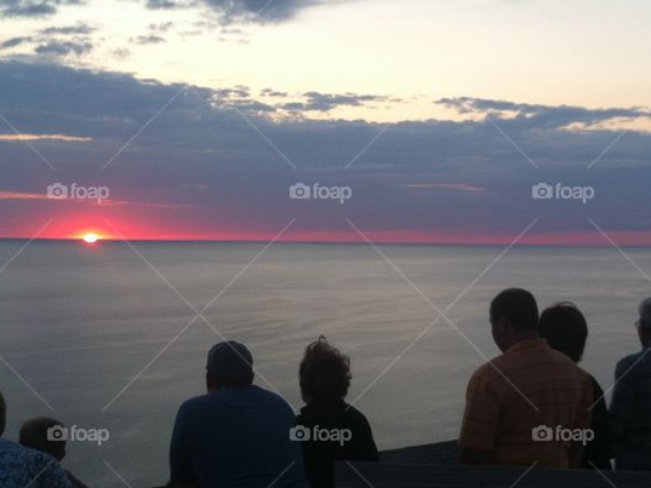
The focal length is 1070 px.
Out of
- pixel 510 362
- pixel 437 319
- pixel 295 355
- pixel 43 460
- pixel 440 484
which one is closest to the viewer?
pixel 440 484

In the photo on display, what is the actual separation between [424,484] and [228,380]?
2410 millimetres

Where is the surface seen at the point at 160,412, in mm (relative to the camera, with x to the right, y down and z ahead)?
(-4794, 4902, 31013)

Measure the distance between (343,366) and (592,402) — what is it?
1.06 m

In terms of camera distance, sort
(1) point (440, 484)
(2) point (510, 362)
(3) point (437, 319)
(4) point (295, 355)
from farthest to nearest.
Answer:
(3) point (437, 319) > (4) point (295, 355) > (2) point (510, 362) > (1) point (440, 484)

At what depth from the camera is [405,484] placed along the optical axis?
73.1 inches

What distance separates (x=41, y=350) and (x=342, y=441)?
43089 mm

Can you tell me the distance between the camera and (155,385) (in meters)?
36.1

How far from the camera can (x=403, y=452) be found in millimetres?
4732

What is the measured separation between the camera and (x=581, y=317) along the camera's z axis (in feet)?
16.1

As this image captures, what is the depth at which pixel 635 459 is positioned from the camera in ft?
17.5

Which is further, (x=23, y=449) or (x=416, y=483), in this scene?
(x=23, y=449)

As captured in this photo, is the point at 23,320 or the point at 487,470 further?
the point at 23,320

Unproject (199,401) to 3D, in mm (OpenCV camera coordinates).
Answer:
(-485, 607, 4110)

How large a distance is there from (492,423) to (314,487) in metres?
0.84

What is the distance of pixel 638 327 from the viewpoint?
17.9 feet

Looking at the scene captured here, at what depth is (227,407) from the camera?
4132mm

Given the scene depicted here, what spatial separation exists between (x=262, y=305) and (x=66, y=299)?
1965 centimetres

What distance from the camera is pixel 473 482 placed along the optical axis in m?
1.86

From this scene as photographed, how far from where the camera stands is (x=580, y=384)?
4370mm

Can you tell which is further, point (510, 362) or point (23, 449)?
point (510, 362)

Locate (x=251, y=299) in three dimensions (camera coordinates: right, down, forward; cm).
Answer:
(-493, 372, 7134)

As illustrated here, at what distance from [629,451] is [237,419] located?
2267 mm
